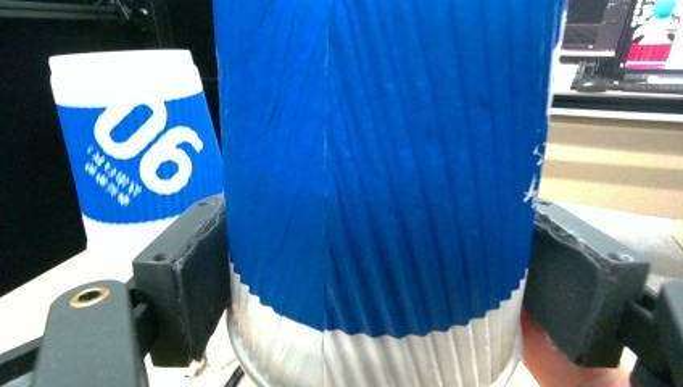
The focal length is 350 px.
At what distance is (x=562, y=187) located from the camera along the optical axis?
136.6 cm

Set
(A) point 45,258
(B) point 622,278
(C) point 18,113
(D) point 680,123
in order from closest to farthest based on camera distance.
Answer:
(B) point 622,278, (C) point 18,113, (A) point 45,258, (D) point 680,123

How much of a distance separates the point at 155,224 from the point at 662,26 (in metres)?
1.910

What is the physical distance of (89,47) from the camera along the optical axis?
109.1cm

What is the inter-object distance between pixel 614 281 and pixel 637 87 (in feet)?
4.287

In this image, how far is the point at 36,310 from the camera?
0.438 m

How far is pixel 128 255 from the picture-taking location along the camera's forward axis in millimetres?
163

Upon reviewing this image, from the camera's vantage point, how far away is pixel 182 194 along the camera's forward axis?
0.528ft

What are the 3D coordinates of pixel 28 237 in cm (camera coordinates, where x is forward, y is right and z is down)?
(99.7, -89.6, 12.8)

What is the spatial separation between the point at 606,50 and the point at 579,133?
45.9cm

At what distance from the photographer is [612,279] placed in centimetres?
6.0

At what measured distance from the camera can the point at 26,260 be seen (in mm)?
1000

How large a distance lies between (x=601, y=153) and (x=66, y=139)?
5.114ft

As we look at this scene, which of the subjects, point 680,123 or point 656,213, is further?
point 656,213

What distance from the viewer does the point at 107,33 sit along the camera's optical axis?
3.717ft

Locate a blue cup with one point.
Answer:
(387,176)

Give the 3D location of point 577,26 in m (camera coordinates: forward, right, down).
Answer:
(1.432, 0.977, -0.686)

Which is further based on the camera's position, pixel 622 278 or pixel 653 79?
pixel 653 79
